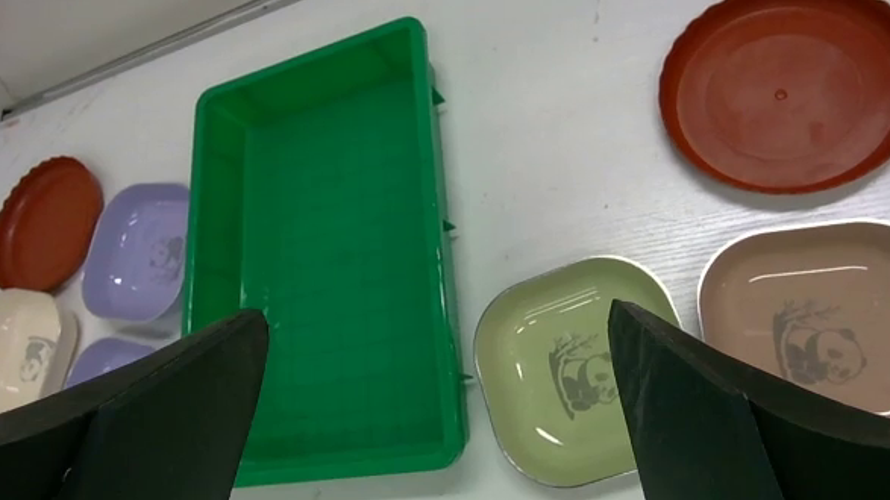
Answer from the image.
Where in the image do you see a light green plate, and how far from the camera (in meters)?
Answer:
<576, 364>, 0.43m
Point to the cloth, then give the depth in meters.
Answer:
No cloth in view
